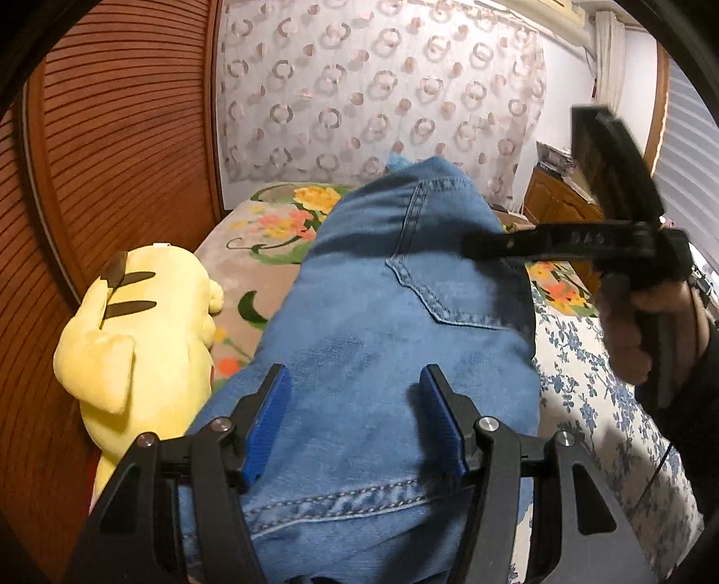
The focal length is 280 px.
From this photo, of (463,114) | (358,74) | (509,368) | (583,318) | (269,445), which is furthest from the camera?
(463,114)

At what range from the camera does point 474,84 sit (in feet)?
4.310

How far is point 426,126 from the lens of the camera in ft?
5.133

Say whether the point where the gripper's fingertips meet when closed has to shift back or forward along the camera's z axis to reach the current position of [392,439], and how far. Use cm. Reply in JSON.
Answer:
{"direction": "back", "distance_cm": 3.2}

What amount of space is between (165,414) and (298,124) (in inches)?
71.09

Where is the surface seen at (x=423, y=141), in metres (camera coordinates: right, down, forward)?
(0.451, -1.070, 1.633)

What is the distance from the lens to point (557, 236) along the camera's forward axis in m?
0.125

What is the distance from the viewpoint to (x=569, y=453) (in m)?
0.053

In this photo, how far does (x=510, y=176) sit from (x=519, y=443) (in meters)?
2.234

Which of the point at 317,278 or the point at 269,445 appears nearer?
the point at 269,445

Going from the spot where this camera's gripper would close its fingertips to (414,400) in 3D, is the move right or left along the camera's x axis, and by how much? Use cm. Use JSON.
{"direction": "right", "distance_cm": 2.5}

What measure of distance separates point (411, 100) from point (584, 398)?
6.108 feet

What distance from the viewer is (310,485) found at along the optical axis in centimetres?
8.2

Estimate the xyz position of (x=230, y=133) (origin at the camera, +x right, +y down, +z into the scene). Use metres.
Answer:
(-0.869, -1.133, 1.508)

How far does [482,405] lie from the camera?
116 millimetres

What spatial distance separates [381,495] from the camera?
3.14 inches

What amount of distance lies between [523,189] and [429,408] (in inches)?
93.89

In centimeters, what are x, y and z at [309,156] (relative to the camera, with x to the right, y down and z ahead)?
(-32.2, -96.3, 168.1)

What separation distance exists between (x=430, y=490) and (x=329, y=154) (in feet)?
6.295

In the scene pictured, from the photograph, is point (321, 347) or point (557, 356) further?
point (557, 356)

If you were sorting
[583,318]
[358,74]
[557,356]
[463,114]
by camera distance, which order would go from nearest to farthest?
[557,356], [583,318], [358,74], [463,114]

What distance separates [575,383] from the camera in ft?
0.756

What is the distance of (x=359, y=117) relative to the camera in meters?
1.517

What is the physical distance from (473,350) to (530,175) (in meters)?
2.345

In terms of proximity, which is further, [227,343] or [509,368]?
[227,343]

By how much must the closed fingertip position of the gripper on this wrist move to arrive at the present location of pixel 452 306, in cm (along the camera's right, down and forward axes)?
(5.9, -3.0, 3.4)

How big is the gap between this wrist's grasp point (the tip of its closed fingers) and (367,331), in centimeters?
2.5
